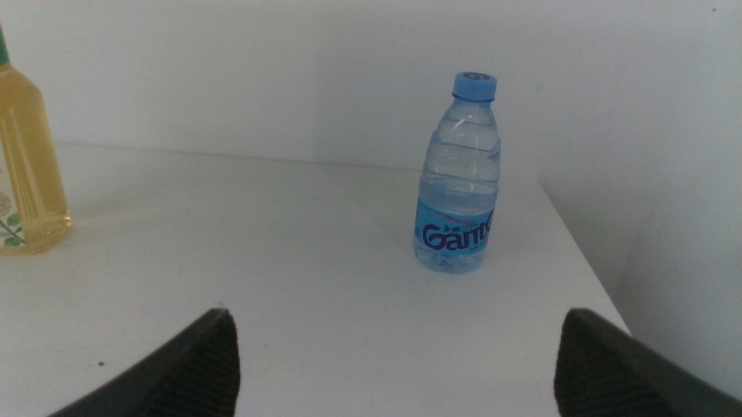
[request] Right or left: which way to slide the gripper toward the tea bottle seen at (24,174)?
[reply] Left.
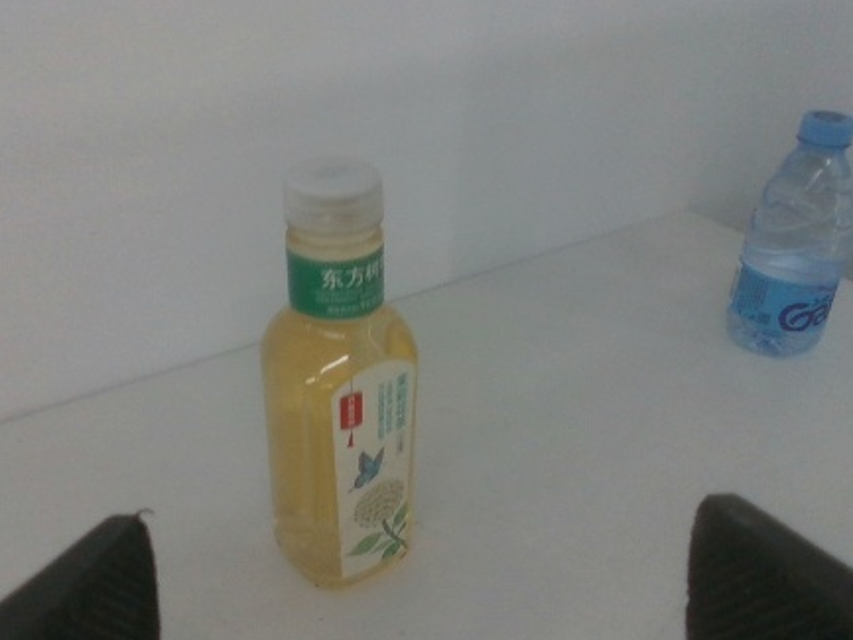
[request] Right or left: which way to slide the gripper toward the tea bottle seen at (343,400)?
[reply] Left.
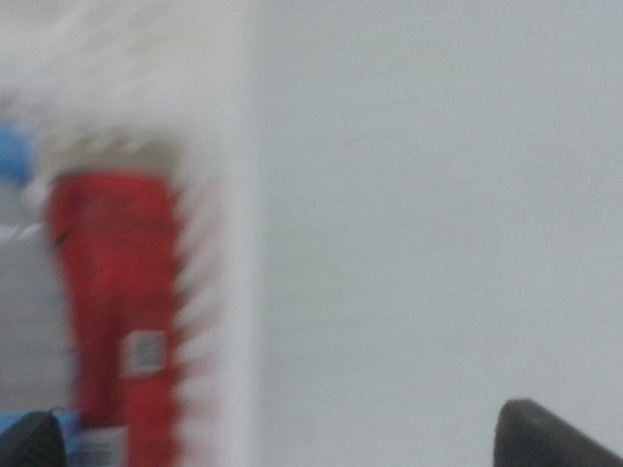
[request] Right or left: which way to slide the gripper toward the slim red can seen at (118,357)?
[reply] Left.
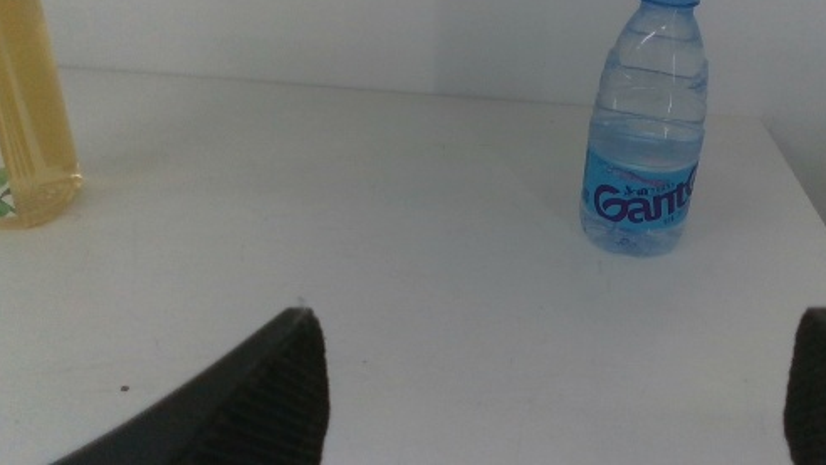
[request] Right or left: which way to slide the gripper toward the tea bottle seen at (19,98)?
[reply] Left.
